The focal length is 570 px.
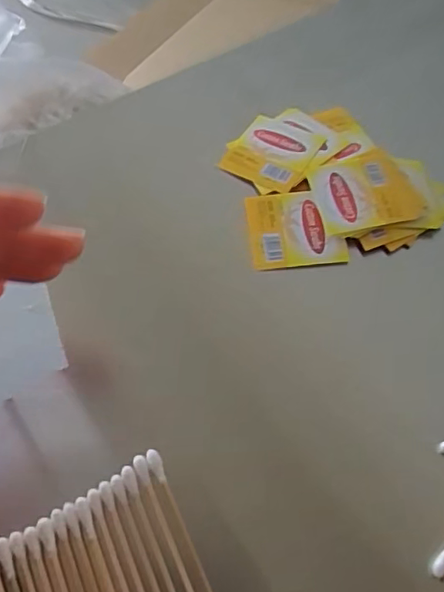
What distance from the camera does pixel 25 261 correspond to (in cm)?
19.4

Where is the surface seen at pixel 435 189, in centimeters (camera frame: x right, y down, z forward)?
(10.4, -5.2, 27.8)

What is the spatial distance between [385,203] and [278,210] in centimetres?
5.0

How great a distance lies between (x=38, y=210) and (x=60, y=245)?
0.017m

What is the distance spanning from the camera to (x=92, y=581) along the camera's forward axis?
19.2cm

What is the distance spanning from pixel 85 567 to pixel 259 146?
0.671ft

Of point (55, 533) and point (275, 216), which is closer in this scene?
point (55, 533)

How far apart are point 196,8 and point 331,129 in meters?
0.954

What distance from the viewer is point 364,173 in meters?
0.277

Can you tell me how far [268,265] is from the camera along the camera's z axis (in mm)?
258

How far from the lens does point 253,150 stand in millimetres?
287

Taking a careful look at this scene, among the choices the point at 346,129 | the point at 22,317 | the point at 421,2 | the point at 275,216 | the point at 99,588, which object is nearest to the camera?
the point at 99,588

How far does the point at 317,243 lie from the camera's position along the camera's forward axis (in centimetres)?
26.1

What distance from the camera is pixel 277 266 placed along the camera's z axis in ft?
0.845

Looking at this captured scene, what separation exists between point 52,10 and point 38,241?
959mm

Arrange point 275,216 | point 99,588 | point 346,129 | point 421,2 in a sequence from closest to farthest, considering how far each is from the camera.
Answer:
point 99,588 < point 275,216 < point 346,129 < point 421,2

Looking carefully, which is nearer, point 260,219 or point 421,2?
point 260,219

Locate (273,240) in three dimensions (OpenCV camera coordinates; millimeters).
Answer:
(24, -26, 262)

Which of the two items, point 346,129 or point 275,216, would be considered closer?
point 275,216

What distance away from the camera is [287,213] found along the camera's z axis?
26.8 centimetres

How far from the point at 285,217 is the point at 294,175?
0.026 m

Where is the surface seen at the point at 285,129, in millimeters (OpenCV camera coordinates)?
(33, -85, 293)

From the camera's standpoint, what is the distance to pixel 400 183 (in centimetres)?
27.4
